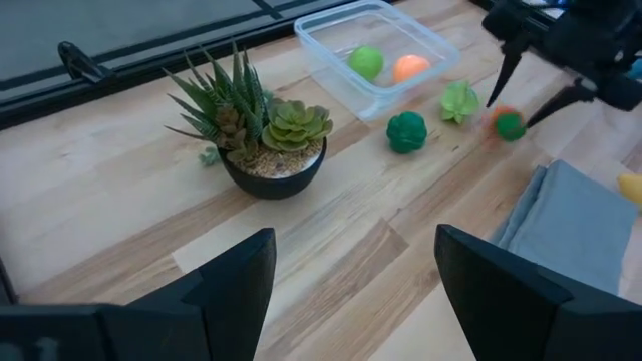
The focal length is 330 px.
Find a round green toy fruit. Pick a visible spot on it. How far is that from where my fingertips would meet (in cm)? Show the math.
Where the fingertips would meet: at (354, 240), depth ≈ 11.0 cm
Round green toy fruit: at (406, 131), depth ≈ 37.1 cm
Forward = object depth - fingertip depth = 37.1 - 11.0 = 26.1 cm
Right of the fingertips ≈ 8.4 cm
Down from the fingertips ≈ -7.8 cm
Distance = √(forward² + right² + down²) = √(26.1² + 8.4² + (-7.8)²) = 28.5 cm
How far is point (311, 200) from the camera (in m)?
0.343
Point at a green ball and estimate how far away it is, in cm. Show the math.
Position in the image: (366, 56)
Edge pixels: (354, 51), (381, 70)
Size in the image = √((381 - 354)² + (70 - 51)²) = 33 px
Physical size ≈ 4.5 cm
Distance from the camera = focal length × physical size / size in the image = 330 × 4.5 / 33 = 45.0 cm
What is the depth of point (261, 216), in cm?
32.3
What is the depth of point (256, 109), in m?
0.279
